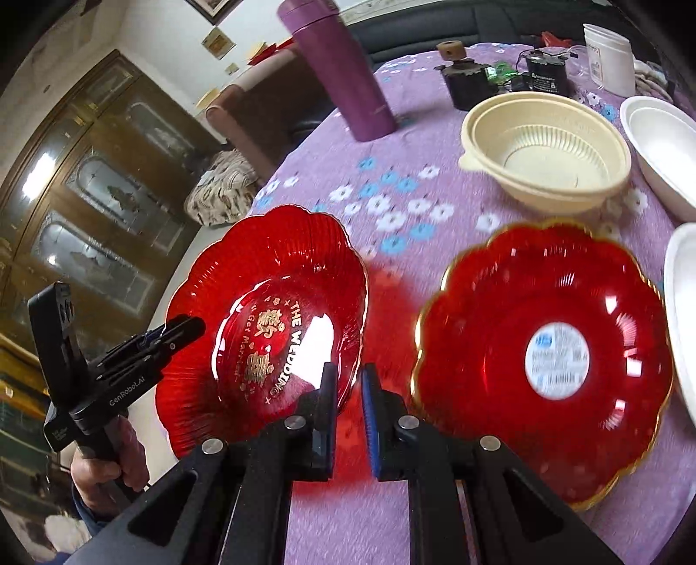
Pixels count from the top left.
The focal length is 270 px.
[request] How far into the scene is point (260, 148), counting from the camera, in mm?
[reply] I'd say 1143 mm.
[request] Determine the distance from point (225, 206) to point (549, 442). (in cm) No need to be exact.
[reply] Approximately 222 cm.
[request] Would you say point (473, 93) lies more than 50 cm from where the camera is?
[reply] no
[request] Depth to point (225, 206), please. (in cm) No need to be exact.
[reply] 188 cm or so.
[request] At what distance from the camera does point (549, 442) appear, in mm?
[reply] It's 98 mm away.
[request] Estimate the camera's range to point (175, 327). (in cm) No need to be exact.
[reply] Estimated at 19 cm.
